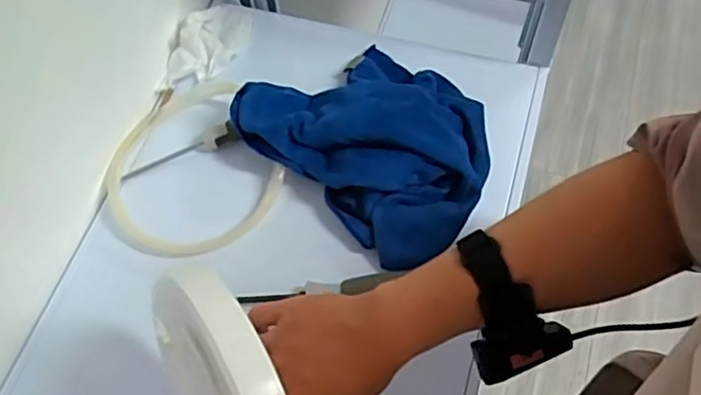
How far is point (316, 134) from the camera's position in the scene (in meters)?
0.602

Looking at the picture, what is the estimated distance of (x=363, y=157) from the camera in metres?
0.581

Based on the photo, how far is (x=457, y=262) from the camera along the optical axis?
446mm

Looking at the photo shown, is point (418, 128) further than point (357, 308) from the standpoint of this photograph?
Yes

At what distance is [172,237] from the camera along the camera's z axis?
0.646 m

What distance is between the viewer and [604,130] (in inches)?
73.09

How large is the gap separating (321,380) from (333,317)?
1.76 inches

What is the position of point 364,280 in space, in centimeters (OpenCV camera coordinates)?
(1.2, 7.4, 56.7)

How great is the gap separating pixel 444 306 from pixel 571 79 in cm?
149.6

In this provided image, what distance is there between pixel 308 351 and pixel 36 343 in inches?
11.43

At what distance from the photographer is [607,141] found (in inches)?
73.88

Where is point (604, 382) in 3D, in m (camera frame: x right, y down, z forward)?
(0.226, 0.165, 0.561)

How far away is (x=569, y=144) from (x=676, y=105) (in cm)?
37.4

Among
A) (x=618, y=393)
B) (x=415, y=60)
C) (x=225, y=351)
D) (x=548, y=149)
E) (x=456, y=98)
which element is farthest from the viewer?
(x=548, y=149)

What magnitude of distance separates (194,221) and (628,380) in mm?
438

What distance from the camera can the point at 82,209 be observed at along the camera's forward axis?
2.533 feet

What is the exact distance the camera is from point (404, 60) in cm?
71.3

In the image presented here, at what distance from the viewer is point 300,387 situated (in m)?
0.453

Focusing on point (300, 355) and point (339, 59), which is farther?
point (339, 59)

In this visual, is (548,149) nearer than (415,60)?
No

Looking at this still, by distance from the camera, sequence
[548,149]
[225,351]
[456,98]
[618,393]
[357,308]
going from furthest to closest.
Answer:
[548,149] → [456,98] → [618,393] → [357,308] → [225,351]

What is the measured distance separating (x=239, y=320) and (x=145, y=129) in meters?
0.381

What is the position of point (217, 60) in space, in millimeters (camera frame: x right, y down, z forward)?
(-151, -155, 717)
